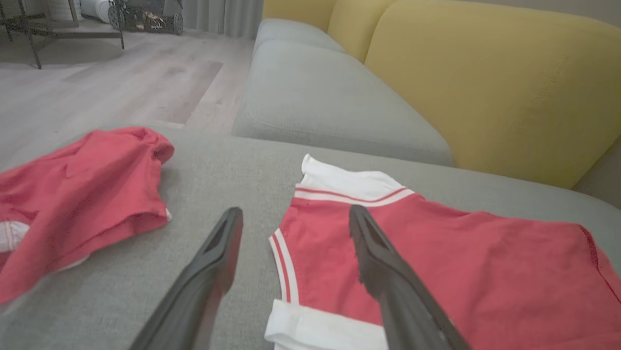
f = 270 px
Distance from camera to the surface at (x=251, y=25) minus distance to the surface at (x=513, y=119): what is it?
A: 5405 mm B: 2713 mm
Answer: B
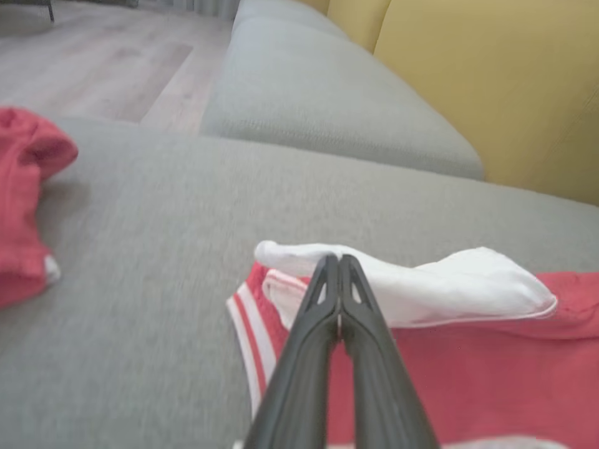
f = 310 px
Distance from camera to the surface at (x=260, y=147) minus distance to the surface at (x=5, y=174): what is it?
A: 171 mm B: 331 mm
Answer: A
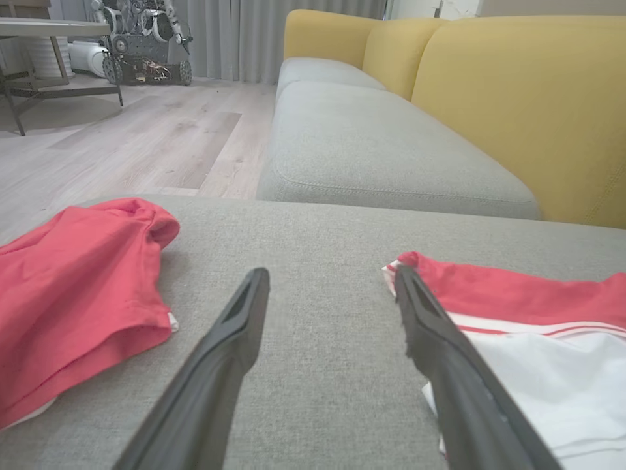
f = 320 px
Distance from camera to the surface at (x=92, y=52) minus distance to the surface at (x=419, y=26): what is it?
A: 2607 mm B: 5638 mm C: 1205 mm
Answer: C
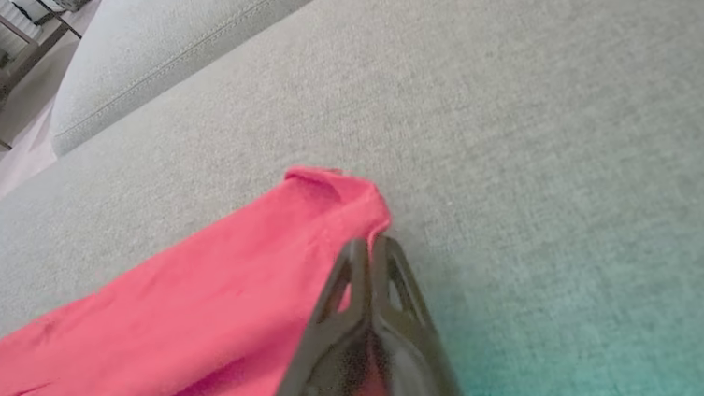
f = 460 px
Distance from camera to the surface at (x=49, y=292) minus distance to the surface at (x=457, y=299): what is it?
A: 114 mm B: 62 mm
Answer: A
